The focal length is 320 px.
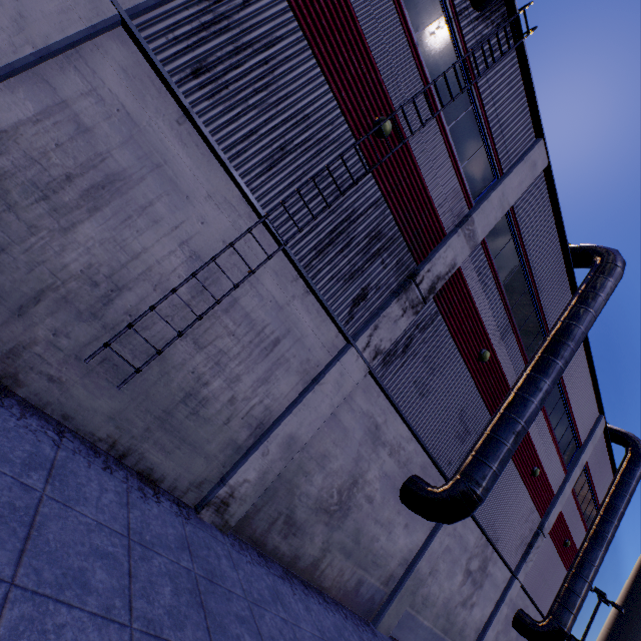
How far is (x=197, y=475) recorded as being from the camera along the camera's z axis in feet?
21.5

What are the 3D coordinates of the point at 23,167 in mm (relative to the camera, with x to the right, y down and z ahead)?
(-4224, -2172, 4559)

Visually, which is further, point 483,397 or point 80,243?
point 483,397

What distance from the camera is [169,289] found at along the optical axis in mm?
5773

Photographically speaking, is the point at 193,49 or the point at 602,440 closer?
the point at 193,49

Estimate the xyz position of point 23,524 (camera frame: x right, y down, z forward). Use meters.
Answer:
(-2.96, 2.03, 3.19)

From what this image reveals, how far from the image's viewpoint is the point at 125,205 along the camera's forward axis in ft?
17.2

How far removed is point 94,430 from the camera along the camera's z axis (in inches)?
216

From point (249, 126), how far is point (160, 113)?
1.53 metres

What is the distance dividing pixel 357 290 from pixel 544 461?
1433cm

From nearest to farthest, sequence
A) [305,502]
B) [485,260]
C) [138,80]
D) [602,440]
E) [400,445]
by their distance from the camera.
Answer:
[138,80]
[305,502]
[400,445]
[485,260]
[602,440]

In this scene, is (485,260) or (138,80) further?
(485,260)

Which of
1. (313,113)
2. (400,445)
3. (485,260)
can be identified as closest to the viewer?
(313,113)

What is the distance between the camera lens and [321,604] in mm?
7988

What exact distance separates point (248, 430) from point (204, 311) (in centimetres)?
284

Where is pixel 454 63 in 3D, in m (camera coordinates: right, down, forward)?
(3.40, -6.54, 8.16)

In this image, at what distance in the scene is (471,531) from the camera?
12.7 meters

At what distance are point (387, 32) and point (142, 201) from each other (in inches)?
265

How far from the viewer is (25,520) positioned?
3.24m

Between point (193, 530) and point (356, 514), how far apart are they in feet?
16.3

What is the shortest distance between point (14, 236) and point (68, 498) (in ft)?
12.1

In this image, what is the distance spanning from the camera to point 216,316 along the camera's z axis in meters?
6.28

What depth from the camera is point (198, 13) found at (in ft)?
17.7
